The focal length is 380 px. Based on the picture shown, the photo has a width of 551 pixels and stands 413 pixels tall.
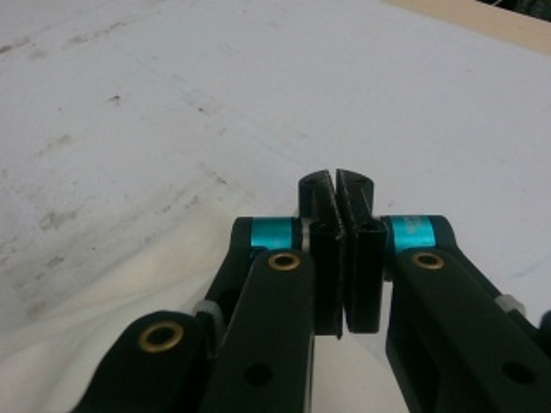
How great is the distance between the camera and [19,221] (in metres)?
0.233

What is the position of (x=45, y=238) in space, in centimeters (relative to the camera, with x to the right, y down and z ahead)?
(-13.2, 1.8, 22.2)

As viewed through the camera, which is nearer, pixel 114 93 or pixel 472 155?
pixel 472 155

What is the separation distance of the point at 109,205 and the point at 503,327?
0.223 metres

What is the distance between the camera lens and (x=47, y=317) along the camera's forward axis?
190 mm

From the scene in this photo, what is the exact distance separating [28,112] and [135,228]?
16.7 centimetres

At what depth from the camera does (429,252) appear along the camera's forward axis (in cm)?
7.5

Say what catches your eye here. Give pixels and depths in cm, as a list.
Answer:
- cloth [130, 284]: 19.5 cm
- stained white mat [190, 85]: 29.9 cm

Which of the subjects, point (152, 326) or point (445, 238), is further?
point (445, 238)

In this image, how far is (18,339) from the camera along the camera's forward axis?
0.184 m

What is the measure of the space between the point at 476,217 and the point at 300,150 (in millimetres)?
110

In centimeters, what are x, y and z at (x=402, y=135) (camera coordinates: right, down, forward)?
(8.2, -4.6, 23.6)

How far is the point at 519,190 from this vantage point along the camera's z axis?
199 mm

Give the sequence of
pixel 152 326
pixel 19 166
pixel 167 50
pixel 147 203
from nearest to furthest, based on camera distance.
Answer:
pixel 152 326 < pixel 147 203 < pixel 19 166 < pixel 167 50

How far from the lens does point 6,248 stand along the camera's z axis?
221 mm

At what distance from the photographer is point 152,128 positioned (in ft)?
0.892

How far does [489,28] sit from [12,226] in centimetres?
37.8

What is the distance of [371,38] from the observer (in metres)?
0.310
